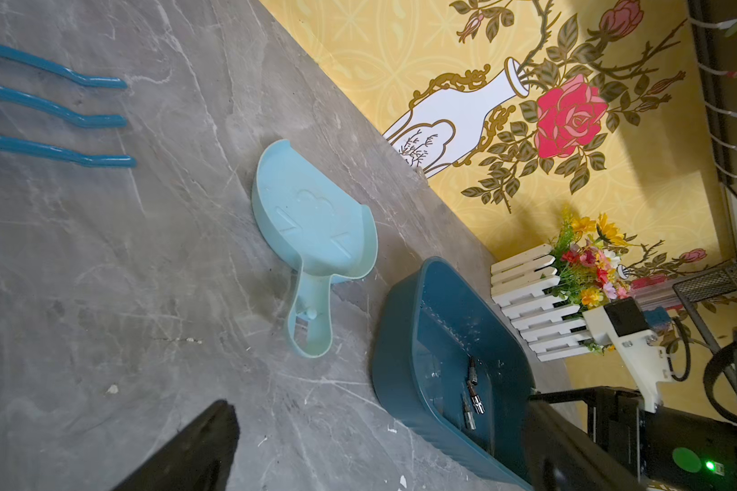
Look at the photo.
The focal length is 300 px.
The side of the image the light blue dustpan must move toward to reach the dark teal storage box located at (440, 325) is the right.
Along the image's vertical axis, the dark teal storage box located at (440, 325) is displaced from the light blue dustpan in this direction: down.
